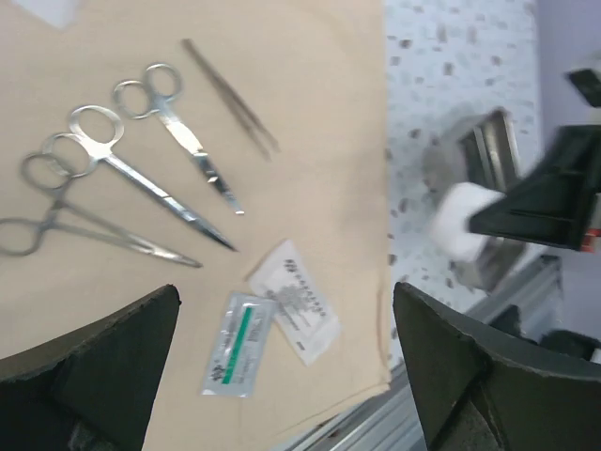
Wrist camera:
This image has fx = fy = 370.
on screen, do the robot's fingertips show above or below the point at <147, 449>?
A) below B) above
B
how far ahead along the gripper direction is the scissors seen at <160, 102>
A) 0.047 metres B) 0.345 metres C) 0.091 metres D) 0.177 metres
D
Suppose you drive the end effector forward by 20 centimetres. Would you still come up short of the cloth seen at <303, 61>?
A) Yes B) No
A
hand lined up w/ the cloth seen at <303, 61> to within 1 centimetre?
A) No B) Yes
A
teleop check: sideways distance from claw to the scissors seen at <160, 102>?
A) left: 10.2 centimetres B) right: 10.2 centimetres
A
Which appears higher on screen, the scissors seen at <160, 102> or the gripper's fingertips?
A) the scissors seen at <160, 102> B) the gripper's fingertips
A
